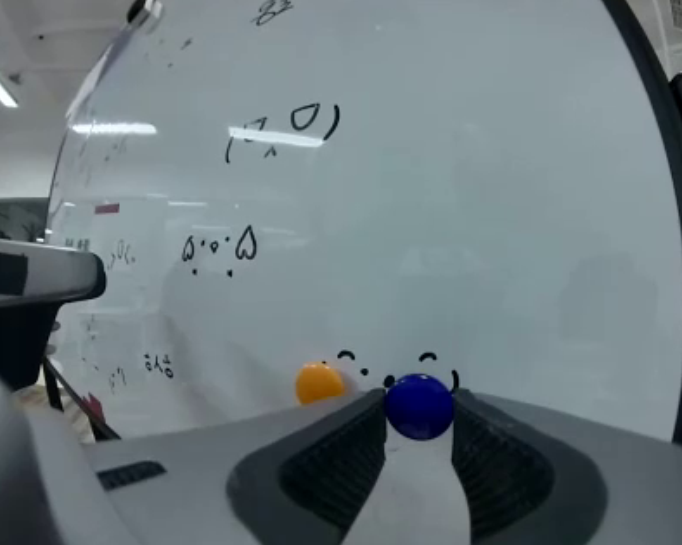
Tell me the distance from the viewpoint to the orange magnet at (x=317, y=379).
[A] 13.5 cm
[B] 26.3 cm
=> A
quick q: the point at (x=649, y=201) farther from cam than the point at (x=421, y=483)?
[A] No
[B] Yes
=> A
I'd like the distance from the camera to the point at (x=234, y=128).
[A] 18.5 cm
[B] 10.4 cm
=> A
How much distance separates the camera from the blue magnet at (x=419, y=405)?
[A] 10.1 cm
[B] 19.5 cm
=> A
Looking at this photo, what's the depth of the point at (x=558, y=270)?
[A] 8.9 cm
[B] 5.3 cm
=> A
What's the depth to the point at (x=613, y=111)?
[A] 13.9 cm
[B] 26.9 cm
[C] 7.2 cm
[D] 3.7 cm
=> C
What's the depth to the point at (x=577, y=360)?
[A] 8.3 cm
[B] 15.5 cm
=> A
